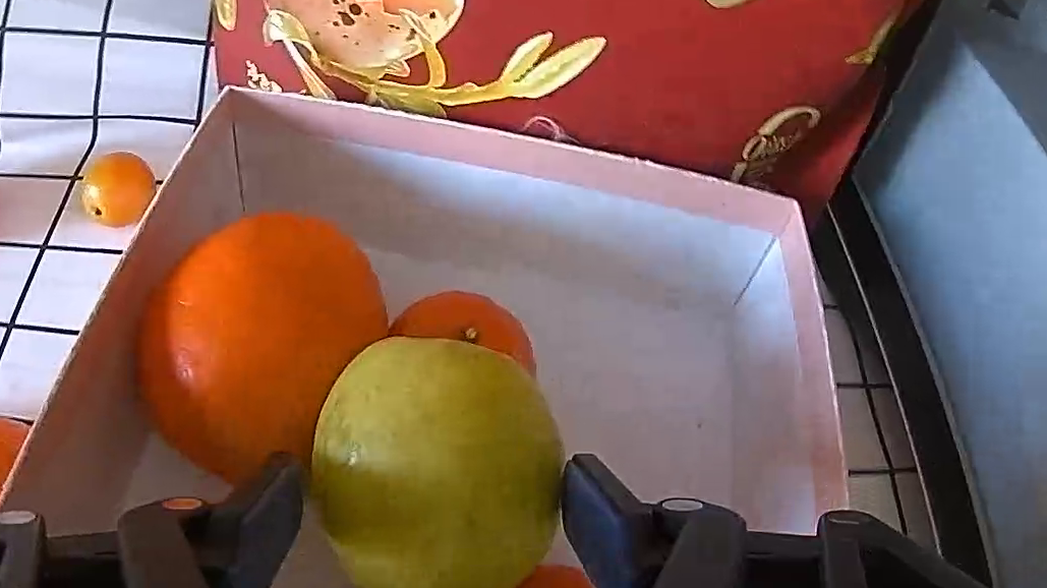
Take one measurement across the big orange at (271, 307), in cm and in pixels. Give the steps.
Real size ≈ 7.7 cm
Edge pixels: (180, 452), (327, 220)
Apparent size = √((327 - 180)² + (452 - 220)²) = 275 px
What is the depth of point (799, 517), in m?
0.186
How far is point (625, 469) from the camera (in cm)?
24.0
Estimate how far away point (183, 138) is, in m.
0.325
